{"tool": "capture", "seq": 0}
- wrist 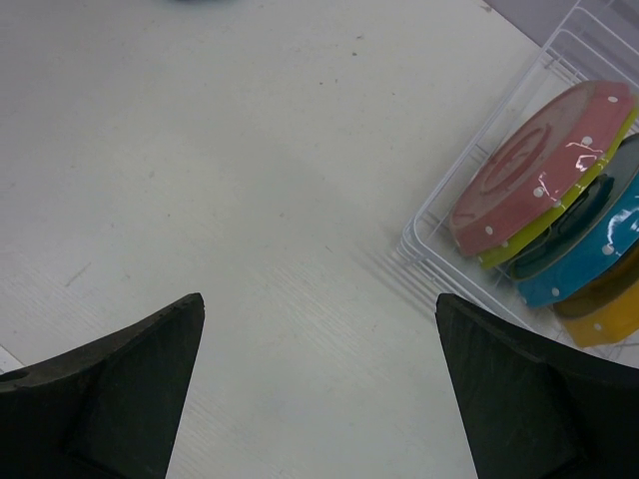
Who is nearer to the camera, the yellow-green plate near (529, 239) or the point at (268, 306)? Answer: the yellow-green plate near (529, 239)
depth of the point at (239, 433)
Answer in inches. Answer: approx. 14.7 in
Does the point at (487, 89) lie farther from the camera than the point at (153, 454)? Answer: yes
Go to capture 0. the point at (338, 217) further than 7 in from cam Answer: yes
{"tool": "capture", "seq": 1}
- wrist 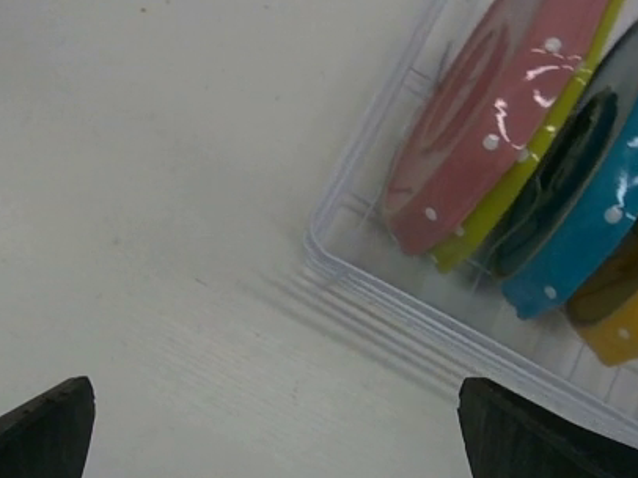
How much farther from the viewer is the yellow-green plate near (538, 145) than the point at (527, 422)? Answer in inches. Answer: approx. 7.0 in
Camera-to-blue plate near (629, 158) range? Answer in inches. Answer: approx. 11.5 in
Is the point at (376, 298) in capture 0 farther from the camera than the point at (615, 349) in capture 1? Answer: yes
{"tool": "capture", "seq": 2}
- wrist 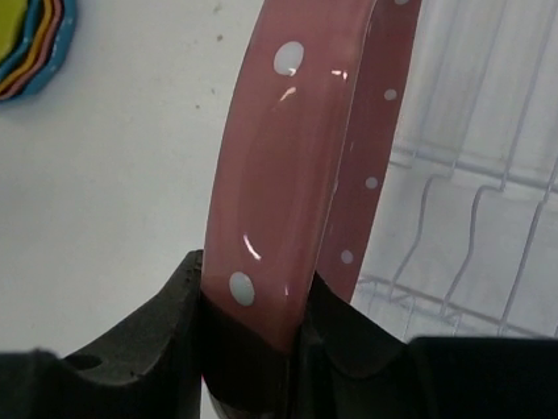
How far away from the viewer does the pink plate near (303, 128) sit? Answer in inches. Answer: approx. 3.5 in
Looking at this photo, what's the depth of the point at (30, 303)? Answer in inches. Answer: approx. 20.8 in
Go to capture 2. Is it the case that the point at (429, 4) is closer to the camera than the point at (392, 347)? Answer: no
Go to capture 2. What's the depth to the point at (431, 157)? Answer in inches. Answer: approx. 15.5 in
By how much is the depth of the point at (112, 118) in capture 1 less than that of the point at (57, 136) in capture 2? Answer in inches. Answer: 3.4 in
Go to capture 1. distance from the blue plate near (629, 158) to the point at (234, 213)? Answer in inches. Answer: approx. 9.6 in
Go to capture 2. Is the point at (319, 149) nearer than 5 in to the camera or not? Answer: yes
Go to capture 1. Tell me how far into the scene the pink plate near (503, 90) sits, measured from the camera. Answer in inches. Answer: approx. 11.4 in
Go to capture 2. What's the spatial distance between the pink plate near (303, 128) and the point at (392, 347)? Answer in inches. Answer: approx. 1.5 in
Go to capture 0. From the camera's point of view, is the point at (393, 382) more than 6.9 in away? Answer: yes
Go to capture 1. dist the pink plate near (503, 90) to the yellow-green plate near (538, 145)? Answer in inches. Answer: approx. 1.2 in
